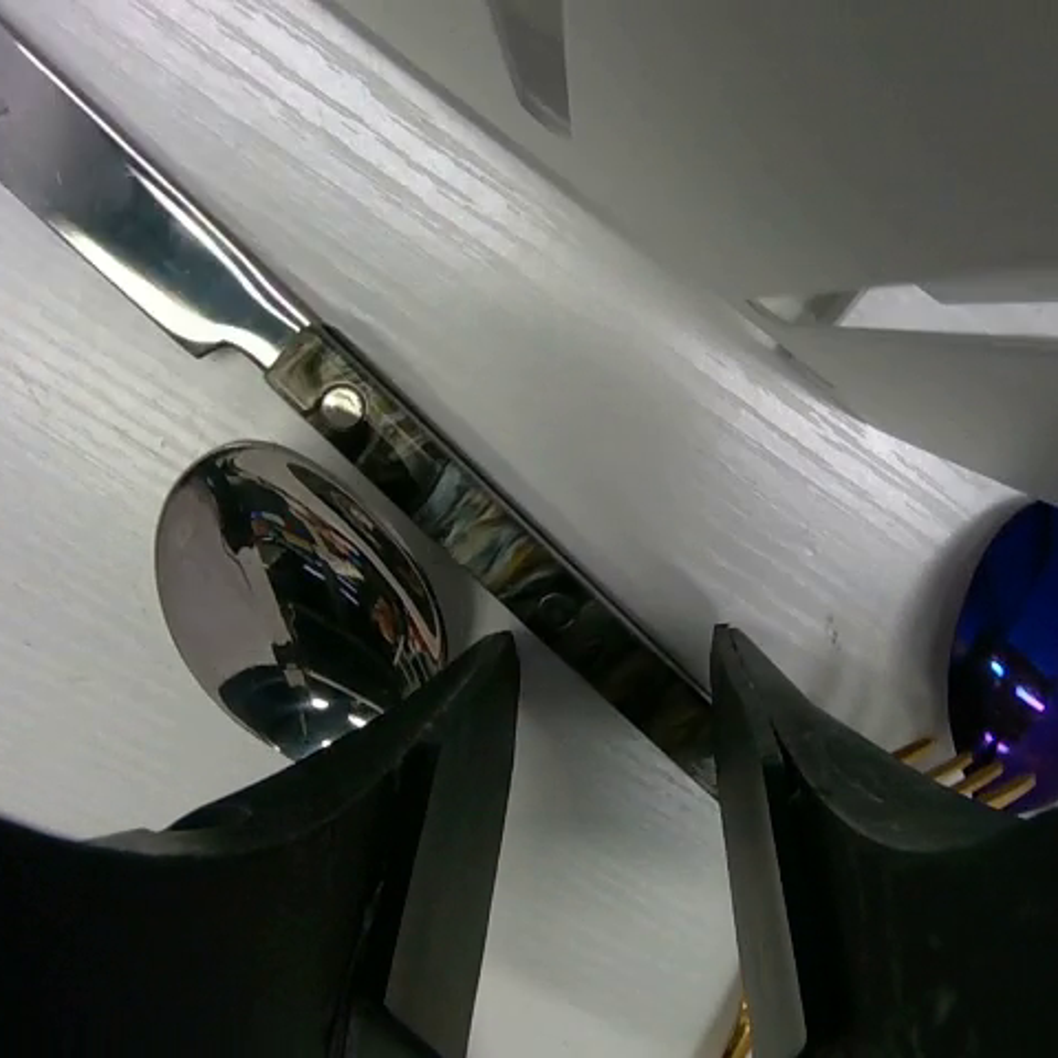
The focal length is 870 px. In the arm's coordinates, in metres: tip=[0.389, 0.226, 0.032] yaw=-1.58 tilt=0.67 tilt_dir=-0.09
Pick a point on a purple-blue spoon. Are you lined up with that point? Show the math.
Purple-blue spoon: at (1056, 649)
Where the gripper would land if lowered straight down: (612, 645)
Gap right in the picture ~ 0.074 m
Gap up in the picture ~ 0.000 m
Picture right, in the arm's axes = (cos(yaw), sin(yaw)) = (cos(-1.58), sin(-1.58)) = (-0.009, -1.000)
Picture up, in the arm's axes = (-sin(yaw), cos(yaw)) = (1.000, -0.009)
Move = gap right * picture right + gap up * picture up = 0.074 * (-0.009, -1.000) + 0.000 * (1.000, -0.009) = (-0.001, -0.074) m
New position = tip + move = (0.389, 0.226) + (-0.001, -0.074) = (0.388, 0.152) m
Distance to move = sqrt((-0.001)**2 + (-0.074)**2) = 0.074 m
Lined up (within 0.02 m)? 0.074 >= 0.02, so no
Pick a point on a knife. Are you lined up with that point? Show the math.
Knife: at (488, 554)
Where the gripper would land if lowered straight down: (612, 645)
Gap right in the picture ~ -0.020 m
Gap up in the picture ~ 0.017 m
Picture right, in the arm's axes = (cos(yaw), sin(yaw)) = (cos(-1.58), sin(-1.58)) = (-0.009, -1.000)
Picture up, in the arm's axes = (-sin(yaw), cos(yaw)) = (1.000, -0.009)
Move = gap right * picture right + gap up * picture up = -0.020 * (-0.009, -1.000) + 0.017 * (1.000, -0.009) = (0.017, 0.020) m
New position = tip + move = (0.389, 0.226) + (0.017, 0.020) = (0.406, 0.246) m
Distance to move = sqrt(0.017**2 + 0.020**2) = 0.026 m
Lined up (within 0.02 m)? 0.026 >= 0.02, so no
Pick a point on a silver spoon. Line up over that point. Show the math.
Silver spoon: at (298, 598)
Where the gripper would land if lowered straight down: (612, 645)
Gap right in the picture ~ -0.043 m
Gap up in the picture ~ 0.018 m
Picture right, in the arm's axes = (cos(yaw), sin(yaw)) = (cos(-1.58), sin(-1.58)) = (-0.009, -1.000)
Picture up, in the arm's axes = (-sin(yaw), cos(yaw)) = (1.000, -0.009)
Move = gap right * picture right + gap up * picture up = -0.043 * (-0.009, -1.000) + 0.018 * (1.000, -0.009) = (0.018, 0.043) m
New position = tip + move = (0.389, 0.226) + (0.018, 0.043) = (0.407, 0.269) m
Distance to move = sqrt(0.018**2 + 0.043**2) = 0.047 m
Already lined up (within 0.02 m)? 0.047 >= 0.02, so no
